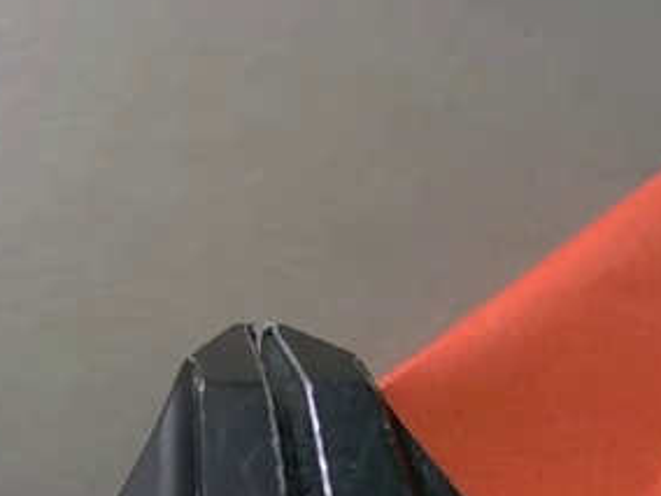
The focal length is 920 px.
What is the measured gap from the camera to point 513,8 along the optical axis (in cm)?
16.8

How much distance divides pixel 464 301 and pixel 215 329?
0.105ft

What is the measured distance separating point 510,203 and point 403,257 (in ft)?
0.066

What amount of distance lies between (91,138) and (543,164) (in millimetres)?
66

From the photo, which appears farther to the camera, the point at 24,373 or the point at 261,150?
the point at 261,150

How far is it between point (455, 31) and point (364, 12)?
16 mm

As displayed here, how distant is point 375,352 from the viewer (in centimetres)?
11.2

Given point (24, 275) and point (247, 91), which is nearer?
point (24, 275)

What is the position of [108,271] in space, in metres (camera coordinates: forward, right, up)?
(0.115, -0.028, -0.003)

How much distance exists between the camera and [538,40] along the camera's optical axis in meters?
0.163

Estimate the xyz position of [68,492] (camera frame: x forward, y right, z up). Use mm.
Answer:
(94, -28, -26)

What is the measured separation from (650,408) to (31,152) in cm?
8.6

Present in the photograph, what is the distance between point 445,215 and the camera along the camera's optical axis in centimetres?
13.1

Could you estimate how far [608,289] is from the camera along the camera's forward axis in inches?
4.60

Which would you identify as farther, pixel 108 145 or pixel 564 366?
pixel 108 145

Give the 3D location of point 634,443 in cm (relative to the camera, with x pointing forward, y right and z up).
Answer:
(10.2, 3.2, -2.1)

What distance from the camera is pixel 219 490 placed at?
2.49 inches

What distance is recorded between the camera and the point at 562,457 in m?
0.100

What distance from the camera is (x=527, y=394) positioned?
10.5 centimetres

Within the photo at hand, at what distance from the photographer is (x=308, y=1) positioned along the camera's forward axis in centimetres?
16.1

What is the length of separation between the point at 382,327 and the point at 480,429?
0.065 feet
